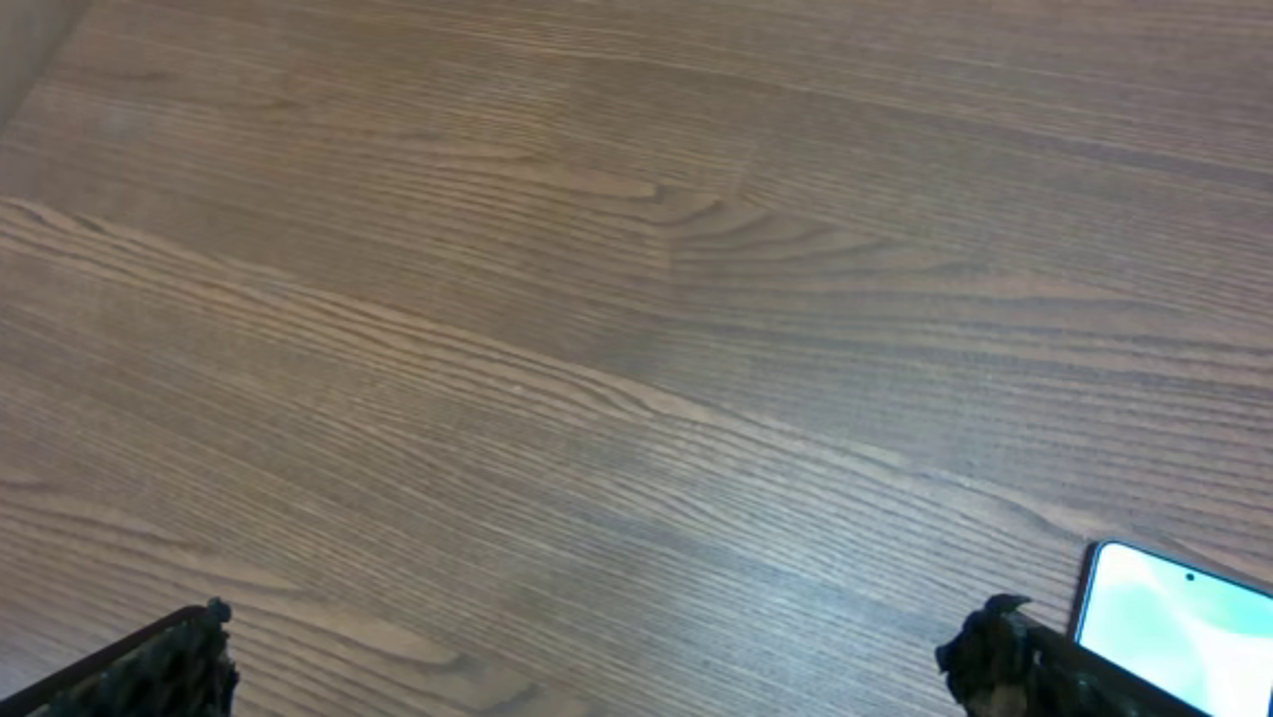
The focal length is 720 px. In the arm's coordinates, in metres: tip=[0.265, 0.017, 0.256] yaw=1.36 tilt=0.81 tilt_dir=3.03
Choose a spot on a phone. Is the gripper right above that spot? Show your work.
Phone: at (1177, 623)
Spot straight below the gripper: (624, 656)
Error right in the image ≈ 0.245 m
Error up in the image ≈ 0.016 m
Image right, in the arm's axes = (cos(yaw), sin(yaw)) = (cos(1.36), sin(1.36)) = (0.209, 0.978)
Image up, in the arm's axes = (-sin(yaw), cos(yaw)) = (-0.978, 0.209)
Move = error right * image right + error up * image up = 0.245 * (0.209, 0.978) + 0.016 * (-0.978, 0.209) = (0.036, 0.243) m
Goal = tip + move = (0.265, 0.017) + (0.036, 0.243) = (0.301, 0.260) m
Length of the move = sqrt(0.036^2 + 0.243^2) = 0.246 m
Lined up (within 0.02 m)? 0.246 >= 0.02, so no
